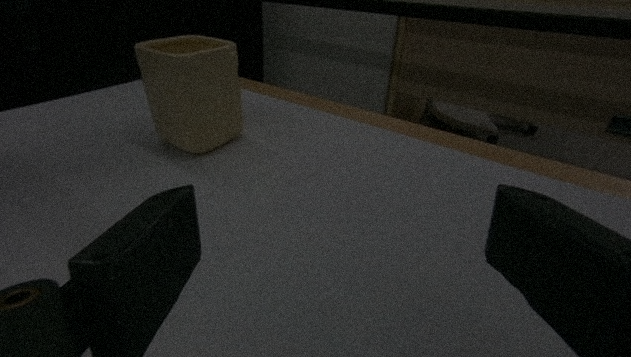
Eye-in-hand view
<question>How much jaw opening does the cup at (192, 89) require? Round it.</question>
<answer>approximately 4 in</answer>
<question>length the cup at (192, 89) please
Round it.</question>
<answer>approximately 5 in</answer>
